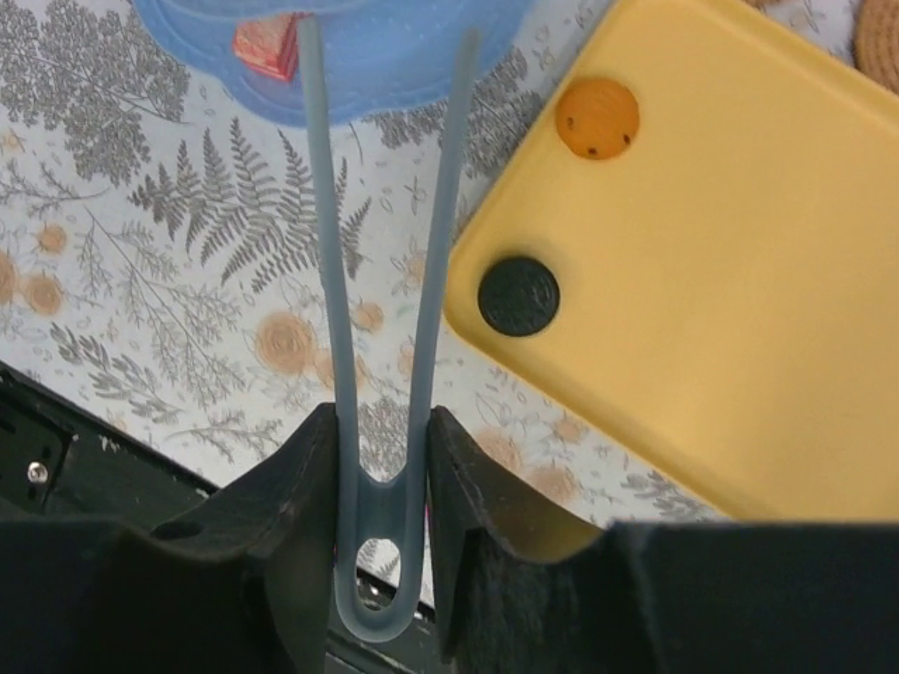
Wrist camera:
Question: Estimate the orange cookie @ 597,115's real width, not how big it looks in the image. Give it in millimeters.
Answer: About 43 mm

Question: how wide would u say the dark round cookie @ 519,284 is
Give it in millimeters.
Answer: About 45 mm

Question: Using depth, how far is the orange cookie @ 597,115 from the yellow tray @ 755,249 in millimeters?
Answer: About 112 mm

